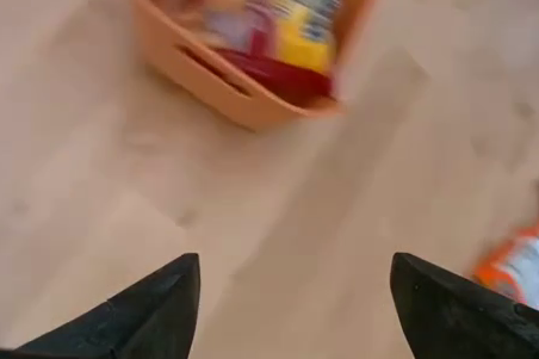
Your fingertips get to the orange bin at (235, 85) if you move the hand 3 cm to the left, 5 cm up and 13 cm forward.
